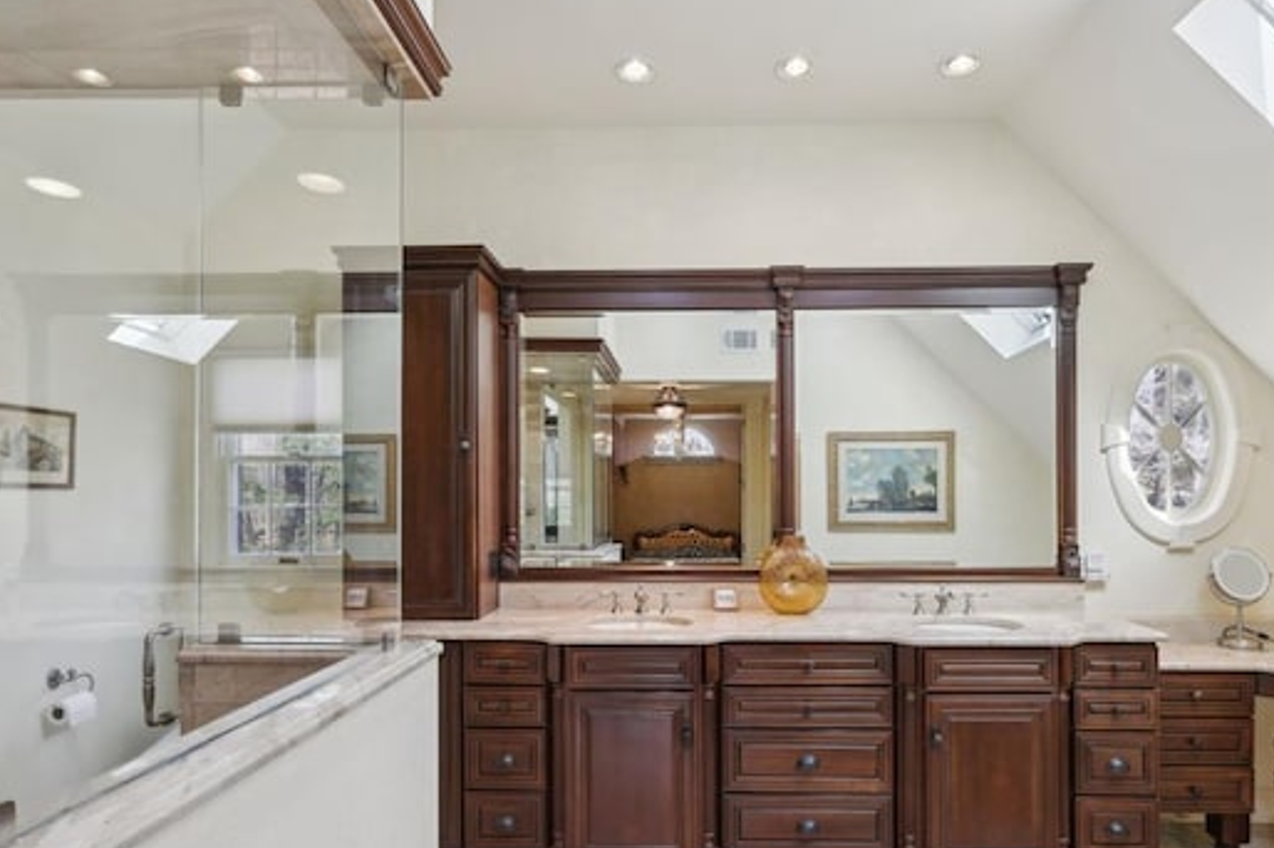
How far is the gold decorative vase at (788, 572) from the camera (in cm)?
309.6
